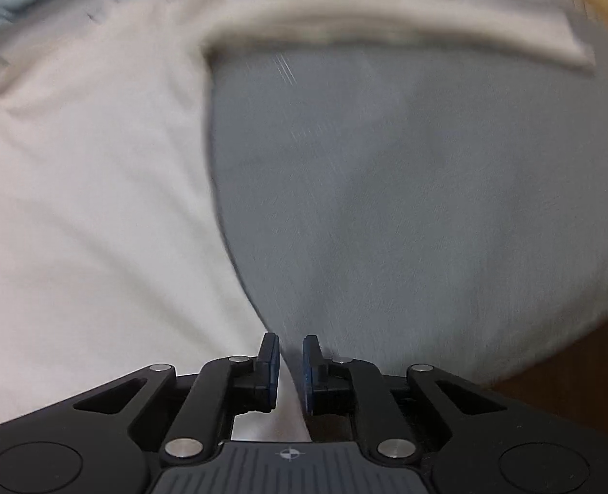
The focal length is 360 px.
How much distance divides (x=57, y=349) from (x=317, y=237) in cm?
18.9

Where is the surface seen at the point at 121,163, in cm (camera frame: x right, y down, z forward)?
(-14.2, -6.7, 25.4)

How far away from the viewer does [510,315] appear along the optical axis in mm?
191

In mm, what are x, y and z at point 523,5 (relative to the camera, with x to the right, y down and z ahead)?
(304, -335, 347)

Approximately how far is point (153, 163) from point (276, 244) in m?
0.12

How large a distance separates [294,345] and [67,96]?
0.35m

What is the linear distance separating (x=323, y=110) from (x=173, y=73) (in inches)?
5.91

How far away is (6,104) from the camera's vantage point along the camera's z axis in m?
0.33

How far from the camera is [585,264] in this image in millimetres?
200

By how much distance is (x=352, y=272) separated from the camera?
208 mm

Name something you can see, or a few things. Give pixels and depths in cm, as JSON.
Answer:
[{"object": "shirt", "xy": [52, 224], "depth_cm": 23.6}, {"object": "grey bedcover", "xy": [439, 201], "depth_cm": 22.5}]

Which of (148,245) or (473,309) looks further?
(148,245)

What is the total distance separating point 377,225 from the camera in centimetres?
22.0

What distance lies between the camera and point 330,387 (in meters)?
0.09

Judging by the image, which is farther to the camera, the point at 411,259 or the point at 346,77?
the point at 346,77

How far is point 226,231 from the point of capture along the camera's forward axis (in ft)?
0.73

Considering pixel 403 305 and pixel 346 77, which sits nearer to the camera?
pixel 403 305

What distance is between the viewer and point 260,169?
0.796 feet
